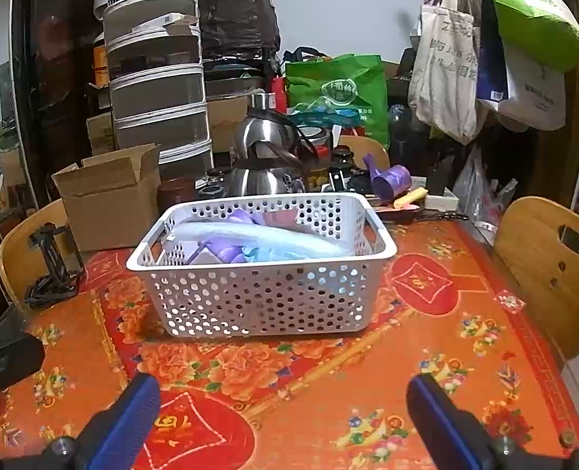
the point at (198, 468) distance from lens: 239 millimetres.
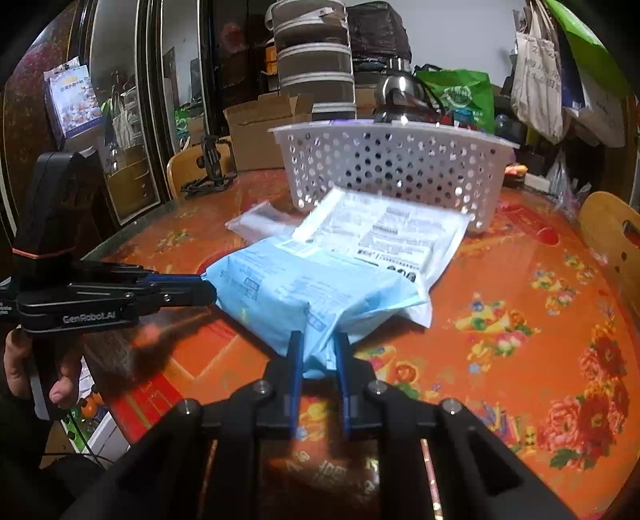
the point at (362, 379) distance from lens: 86 millimetres.
